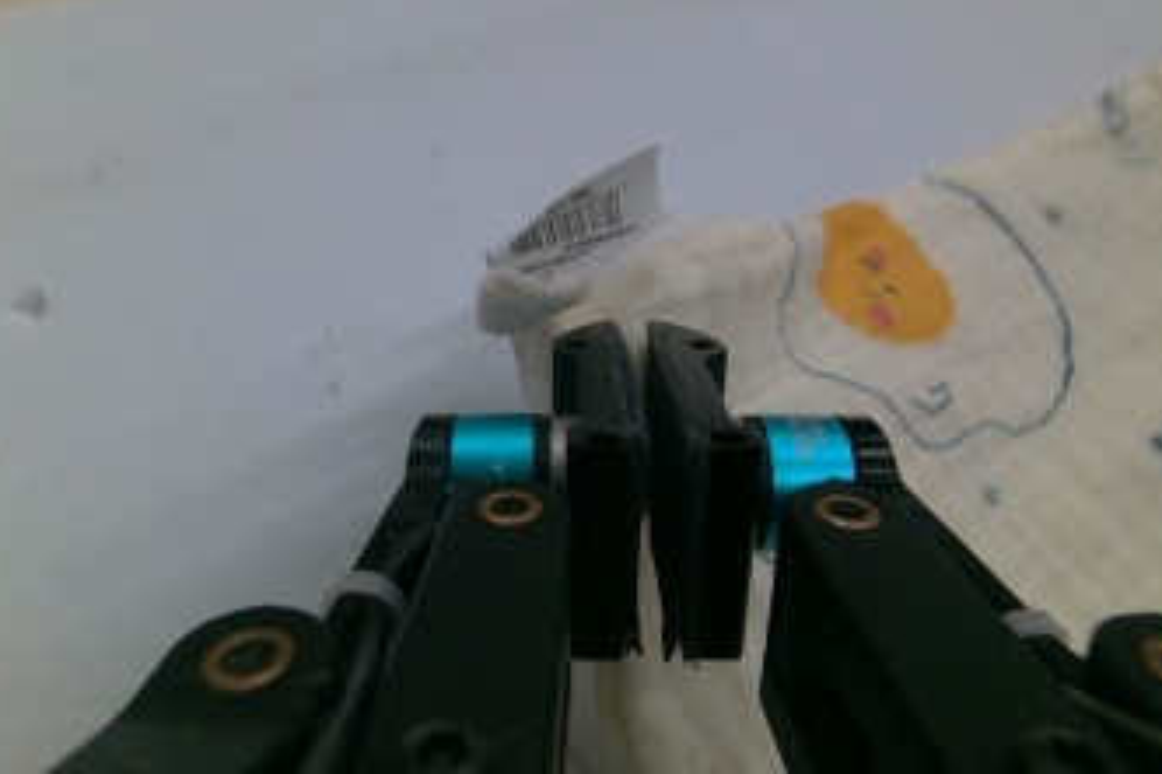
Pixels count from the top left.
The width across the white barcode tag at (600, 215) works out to 12mm.
